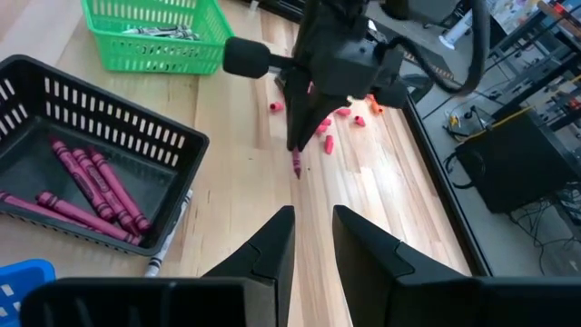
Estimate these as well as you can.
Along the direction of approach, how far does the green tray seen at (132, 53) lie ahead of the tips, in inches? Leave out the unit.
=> 9.0
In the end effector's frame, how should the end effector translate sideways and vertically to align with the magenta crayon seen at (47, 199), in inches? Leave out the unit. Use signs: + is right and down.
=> (-7.5, 1.7)
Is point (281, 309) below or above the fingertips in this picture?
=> below
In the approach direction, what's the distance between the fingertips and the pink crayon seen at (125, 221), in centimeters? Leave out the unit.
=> 10.7
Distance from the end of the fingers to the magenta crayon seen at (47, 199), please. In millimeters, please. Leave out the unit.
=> 218
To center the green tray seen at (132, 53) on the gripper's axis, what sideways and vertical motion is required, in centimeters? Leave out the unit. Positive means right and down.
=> (-17.5, -5.9)
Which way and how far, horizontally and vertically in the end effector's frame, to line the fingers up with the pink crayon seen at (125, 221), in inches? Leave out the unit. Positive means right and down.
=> (-5.6, 2.7)
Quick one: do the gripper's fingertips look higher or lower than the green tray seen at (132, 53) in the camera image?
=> lower
